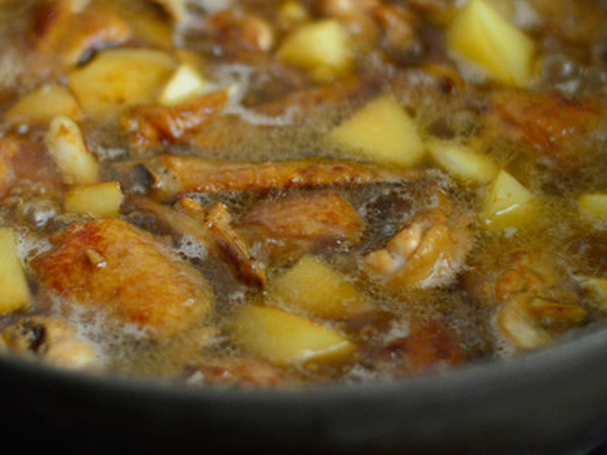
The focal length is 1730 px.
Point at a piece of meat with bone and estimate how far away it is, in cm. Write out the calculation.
Position in the image: (248, 176)
Edges: (131, 176), (413, 176)
Span in the image = 413 - 131 = 282 px
Real span ≈ 8.2 cm
Distance from the camera = focal length * real span / span in the image = 1730 * 8.2 / 282 = 50.3 cm
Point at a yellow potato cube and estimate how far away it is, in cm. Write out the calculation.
Position in the image: (286, 337)
Edges: (229, 323), (353, 351)
Span in the image = sqrt((353 - 229)^2 + (351 - 323)^2) = 127 px
Real span ≈ 3.3 cm
Distance from the camera = focal length * real span / span in the image = 1730 * 3.3 / 127 = 45.0 cm
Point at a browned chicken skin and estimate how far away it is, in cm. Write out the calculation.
Position in the image: (125, 277)
Edges: (45, 253), (209, 310)
Span in the image = sqrt((209 - 45)^2 + (310 - 253)^2) = 174 px
Real span ≈ 4.6 cm
Distance from the camera = focal length * real span / span in the image = 1730 * 4.6 / 174 = 45.7 cm
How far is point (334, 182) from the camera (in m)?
0.50
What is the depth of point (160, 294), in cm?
45.5
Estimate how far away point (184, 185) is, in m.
0.50
